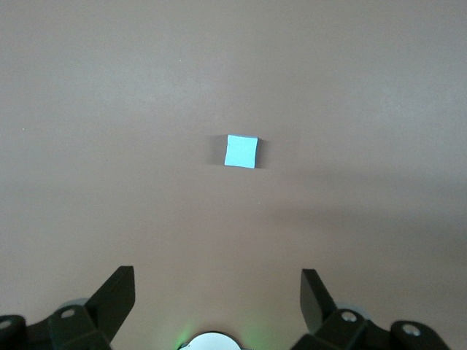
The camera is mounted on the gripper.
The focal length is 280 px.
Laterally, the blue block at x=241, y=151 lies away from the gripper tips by 20 mm right.
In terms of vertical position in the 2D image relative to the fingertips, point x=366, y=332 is further down.
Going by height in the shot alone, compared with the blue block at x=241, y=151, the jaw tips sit lower.
